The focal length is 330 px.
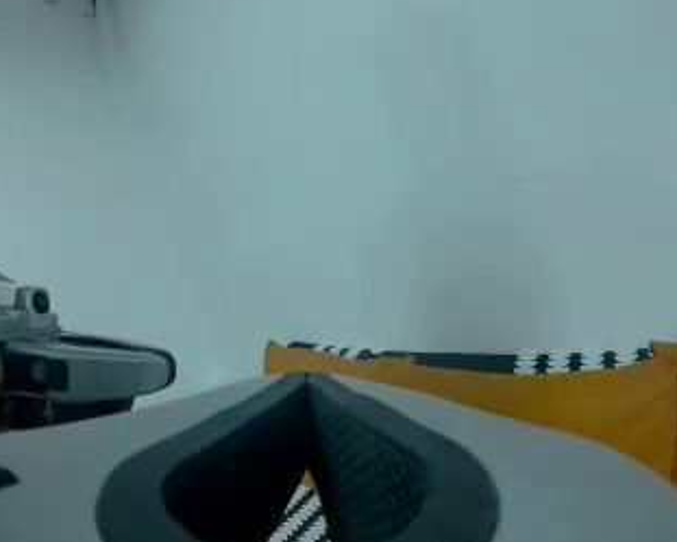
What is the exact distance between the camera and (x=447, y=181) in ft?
2.160

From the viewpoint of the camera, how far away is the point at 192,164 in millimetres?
1173

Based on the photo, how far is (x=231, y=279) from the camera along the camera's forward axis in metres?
1.245

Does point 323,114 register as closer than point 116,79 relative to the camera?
Yes

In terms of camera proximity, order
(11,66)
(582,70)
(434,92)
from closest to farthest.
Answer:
(582,70)
(434,92)
(11,66)

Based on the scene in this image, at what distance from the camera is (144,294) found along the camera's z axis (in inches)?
60.73

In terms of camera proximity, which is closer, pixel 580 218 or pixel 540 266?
pixel 580 218

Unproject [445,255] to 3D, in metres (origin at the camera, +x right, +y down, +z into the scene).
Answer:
(0.237, -0.030, 0.722)

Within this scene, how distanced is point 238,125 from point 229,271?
558 millimetres

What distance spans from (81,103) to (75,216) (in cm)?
63.3

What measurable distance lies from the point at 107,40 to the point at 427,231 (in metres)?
1.994

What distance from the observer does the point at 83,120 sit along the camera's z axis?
1301 millimetres

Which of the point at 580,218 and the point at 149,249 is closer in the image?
the point at 580,218

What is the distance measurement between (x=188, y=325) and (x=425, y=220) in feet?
4.761

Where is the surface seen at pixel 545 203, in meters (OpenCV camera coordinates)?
(0.389, -0.113, 0.559)

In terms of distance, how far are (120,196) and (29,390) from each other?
65.97 inches

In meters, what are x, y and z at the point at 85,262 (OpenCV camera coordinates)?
(-1.213, 0.000, 1.332)

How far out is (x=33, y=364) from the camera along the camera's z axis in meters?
0.151

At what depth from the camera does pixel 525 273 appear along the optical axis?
2.059 ft

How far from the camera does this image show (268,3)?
730 millimetres

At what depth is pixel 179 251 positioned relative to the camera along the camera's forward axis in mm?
1451

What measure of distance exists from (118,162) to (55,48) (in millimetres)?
775

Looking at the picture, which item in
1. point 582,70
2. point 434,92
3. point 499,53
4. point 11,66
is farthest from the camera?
point 11,66
